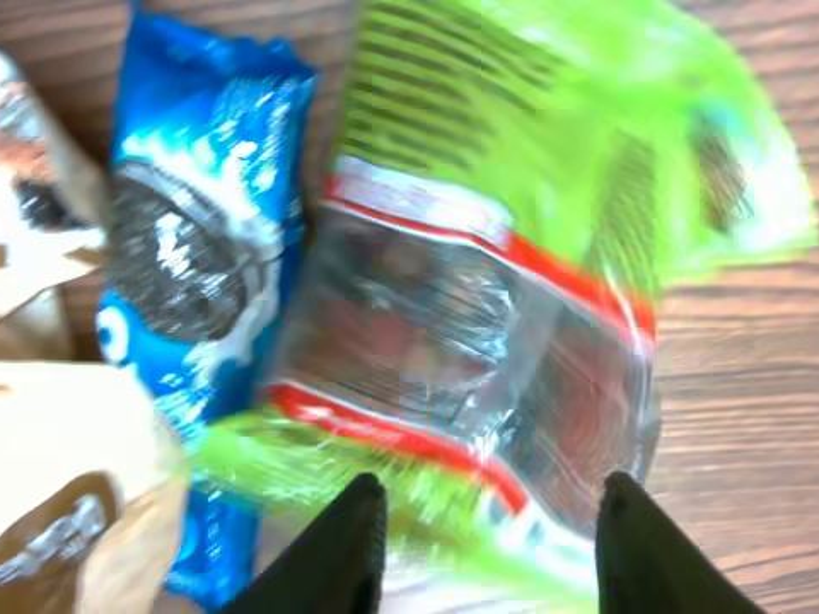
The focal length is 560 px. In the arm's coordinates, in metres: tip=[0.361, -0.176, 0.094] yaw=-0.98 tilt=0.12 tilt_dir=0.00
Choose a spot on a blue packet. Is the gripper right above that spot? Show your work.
Blue packet: pixel (214, 94)
Where the gripper would land: (464, 329)
Error right in the picture ~ -0.061 m
Error up in the picture ~ 0.066 m
Picture right, in the arm's axes = (cos(yaw), sin(yaw)) = (cos(-0.98), sin(-0.98)) = (0.557, -0.830)
Picture up, in the arm's axes = (-sin(yaw), cos(yaw)) = (0.830, 0.557)
Move = error right * picture right + error up * picture up = -0.061 * (0.557, -0.830) + 0.066 * (0.830, 0.557) = (0.021, 0.087) m
Goal = tip + move = (0.361, -0.176) + (0.021, 0.087) = (0.382, -0.089) m
Length of the move = sqrt(0.021**2 + 0.087**2) = 0.089 m
Lined up (within 0.02 m)? 0.089 >= 0.02, so no
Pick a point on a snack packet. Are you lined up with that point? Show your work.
Snack packet: pixel (65, 483)
Where the gripper would land: (464, 329)
Error right in the picture ~ -0.119 m
Error up in the picture ~ -0.041 m
Picture right, in the arm's axes = (cos(yaw), sin(yaw)) = (cos(-0.98), sin(-0.98)) = (0.557, -0.830)
Picture up, in the arm's axes = (-sin(yaw), cos(yaw)) = (0.830, 0.557)
Move = error right * picture right + error up * picture up = -0.119 * (0.557, -0.830) + (-0.041) * (0.830, 0.557) = (-0.100, 0.076) m
Goal = tip + move = (0.361, -0.176) + (-0.100, 0.076) = (0.261, -0.100) m
Length of the move = sqrt((-0.100)**2 + 0.076**2) = 0.126 m
Lined up (within 0.02 m)? 0.126 >= 0.02, so no
